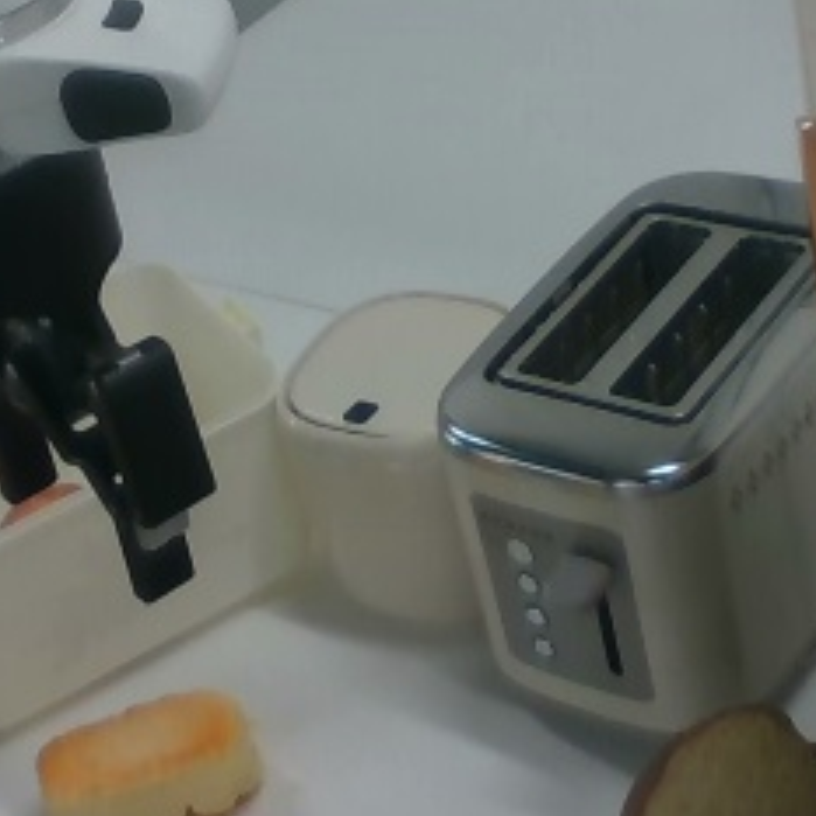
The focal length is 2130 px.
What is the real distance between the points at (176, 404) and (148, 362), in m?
0.02
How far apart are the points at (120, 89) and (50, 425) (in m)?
0.13
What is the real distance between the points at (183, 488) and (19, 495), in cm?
12.6
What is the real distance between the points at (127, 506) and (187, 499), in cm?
2.2
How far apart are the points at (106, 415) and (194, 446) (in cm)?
3.3
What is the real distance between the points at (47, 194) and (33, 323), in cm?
4.8
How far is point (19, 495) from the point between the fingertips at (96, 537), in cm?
4.4
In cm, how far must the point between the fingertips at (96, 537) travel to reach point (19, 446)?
4.9
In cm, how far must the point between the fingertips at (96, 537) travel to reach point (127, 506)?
7.3
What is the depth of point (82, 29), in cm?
63.7
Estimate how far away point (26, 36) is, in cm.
63.0
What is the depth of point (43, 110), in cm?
63.5
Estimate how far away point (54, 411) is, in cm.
69.9
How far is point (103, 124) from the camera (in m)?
0.64
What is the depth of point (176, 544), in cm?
71.6
